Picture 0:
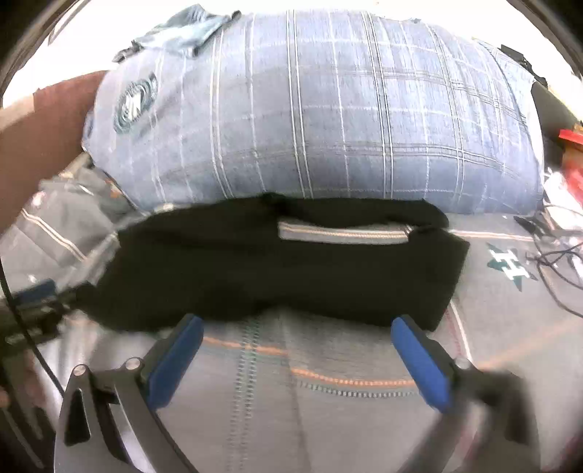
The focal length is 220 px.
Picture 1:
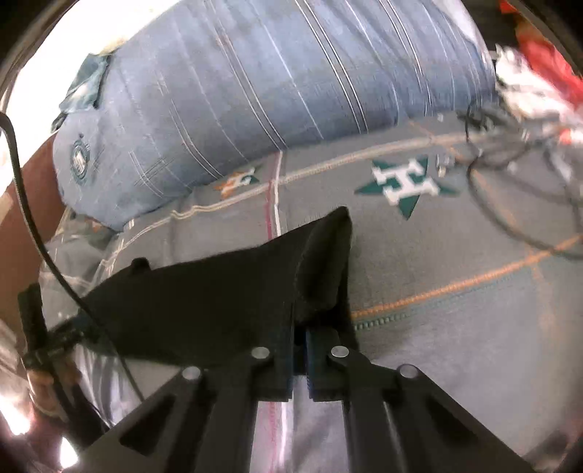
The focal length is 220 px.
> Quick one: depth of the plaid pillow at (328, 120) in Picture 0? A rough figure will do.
approx. 352 millimeters
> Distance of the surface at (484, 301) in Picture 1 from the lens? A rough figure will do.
approx. 127 millimeters
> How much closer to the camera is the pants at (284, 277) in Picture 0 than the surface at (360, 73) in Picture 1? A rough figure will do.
52 millimeters
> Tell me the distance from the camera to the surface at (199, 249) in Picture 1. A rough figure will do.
approx. 275 millimeters
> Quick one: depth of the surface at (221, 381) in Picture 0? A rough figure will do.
approx. 155 millimeters
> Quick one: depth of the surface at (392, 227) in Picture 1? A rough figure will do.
approx. 191 millimeters
